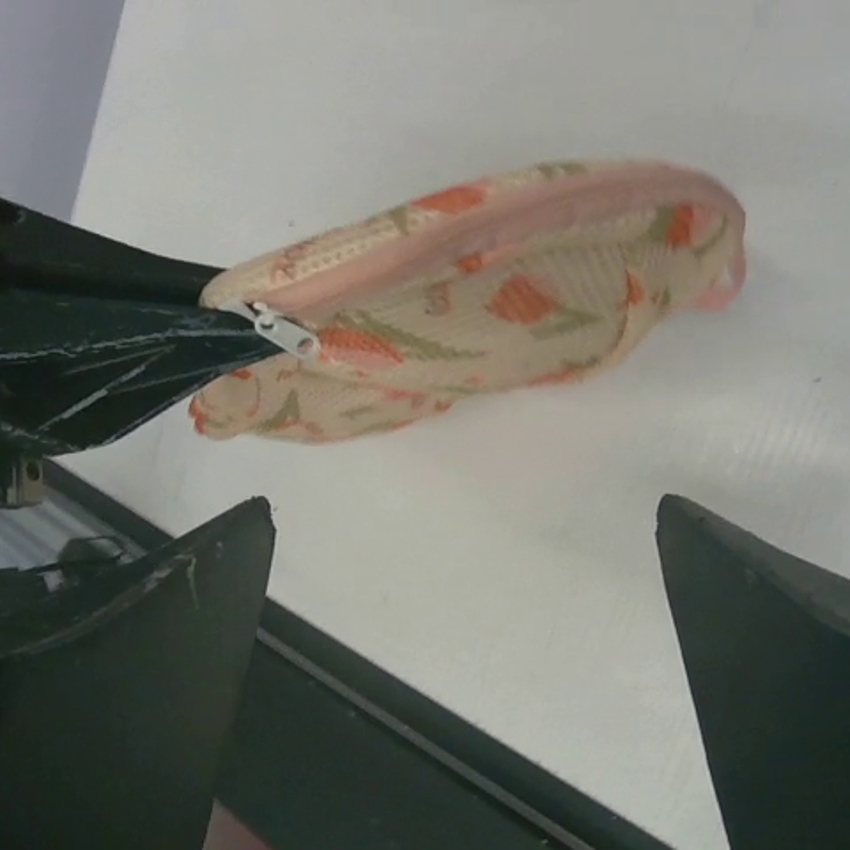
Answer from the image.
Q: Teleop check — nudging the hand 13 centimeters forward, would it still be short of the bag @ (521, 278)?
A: No.
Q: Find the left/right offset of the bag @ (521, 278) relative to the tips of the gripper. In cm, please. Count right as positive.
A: 1.6
